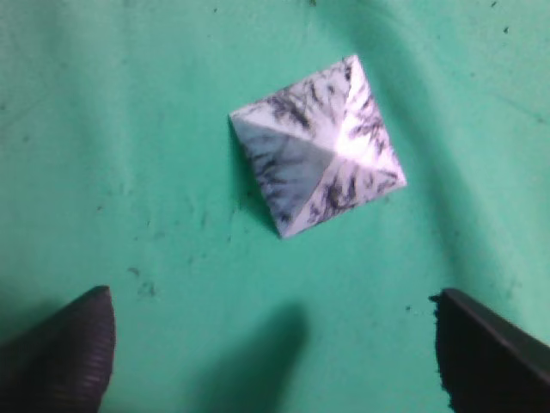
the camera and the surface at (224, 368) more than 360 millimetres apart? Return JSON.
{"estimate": false}
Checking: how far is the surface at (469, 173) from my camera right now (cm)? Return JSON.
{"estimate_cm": 20.2}
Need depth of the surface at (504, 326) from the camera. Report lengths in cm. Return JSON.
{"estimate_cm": 9.5}
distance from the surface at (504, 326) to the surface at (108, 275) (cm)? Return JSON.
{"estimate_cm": 16.5}
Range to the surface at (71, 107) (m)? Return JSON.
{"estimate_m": 0.200}
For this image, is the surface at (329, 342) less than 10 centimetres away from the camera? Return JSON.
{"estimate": false}
